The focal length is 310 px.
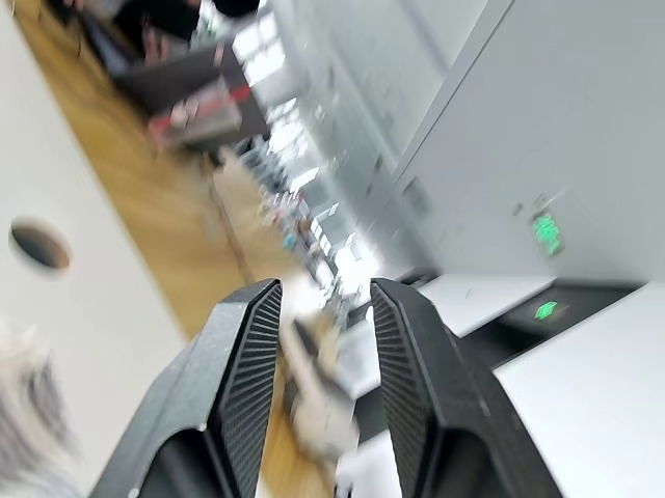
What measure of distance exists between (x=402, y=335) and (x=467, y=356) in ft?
0.045

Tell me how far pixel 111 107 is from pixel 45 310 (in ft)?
1.529

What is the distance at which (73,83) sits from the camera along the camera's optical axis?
1.510 feet

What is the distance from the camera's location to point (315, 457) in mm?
568

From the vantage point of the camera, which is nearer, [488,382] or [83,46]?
[488,382]

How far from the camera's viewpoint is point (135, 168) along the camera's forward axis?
51.5cm

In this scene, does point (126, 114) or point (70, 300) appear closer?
point (70, 300)

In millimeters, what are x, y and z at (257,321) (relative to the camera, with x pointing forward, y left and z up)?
(78, 18, -13)

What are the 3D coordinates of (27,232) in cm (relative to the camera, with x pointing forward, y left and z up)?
(25.3, 24.5, 2.8)

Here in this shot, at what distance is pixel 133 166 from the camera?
511 mm

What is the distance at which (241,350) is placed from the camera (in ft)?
0.220

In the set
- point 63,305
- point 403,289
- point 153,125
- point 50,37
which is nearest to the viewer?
point 403,289

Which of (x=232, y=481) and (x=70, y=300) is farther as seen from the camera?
(x=70, y=300)

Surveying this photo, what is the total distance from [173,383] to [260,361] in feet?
0.072

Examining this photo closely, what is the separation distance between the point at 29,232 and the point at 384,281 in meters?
0.310

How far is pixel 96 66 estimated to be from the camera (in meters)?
0.556

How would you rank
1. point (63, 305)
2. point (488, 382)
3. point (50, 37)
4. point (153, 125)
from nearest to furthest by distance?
1. point (488, 382)
2. point (63, 305)
3. point (50, 37)
4. point (153, 125)

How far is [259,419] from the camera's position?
7.6 cm

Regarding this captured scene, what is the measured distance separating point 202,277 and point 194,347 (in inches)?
19.66

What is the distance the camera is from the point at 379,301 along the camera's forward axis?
9.1cm

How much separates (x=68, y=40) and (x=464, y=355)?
0.740 meters

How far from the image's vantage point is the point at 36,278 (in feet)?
0.786

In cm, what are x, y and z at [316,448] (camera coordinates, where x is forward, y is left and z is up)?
(51.0, 2.2, -29.3)
